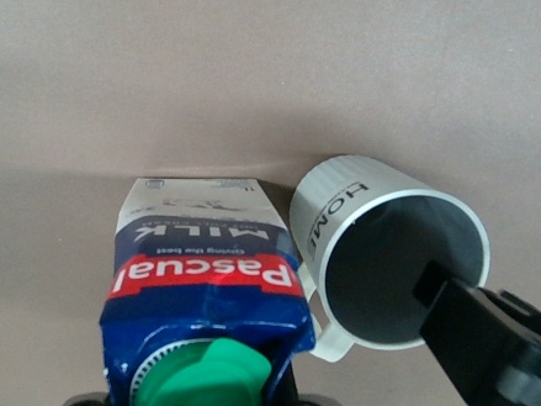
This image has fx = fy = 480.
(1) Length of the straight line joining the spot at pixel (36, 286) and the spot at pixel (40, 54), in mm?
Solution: 140
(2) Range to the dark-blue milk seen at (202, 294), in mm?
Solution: 117
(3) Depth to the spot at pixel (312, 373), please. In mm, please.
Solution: 336
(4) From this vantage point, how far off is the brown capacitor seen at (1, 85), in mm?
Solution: not in the image
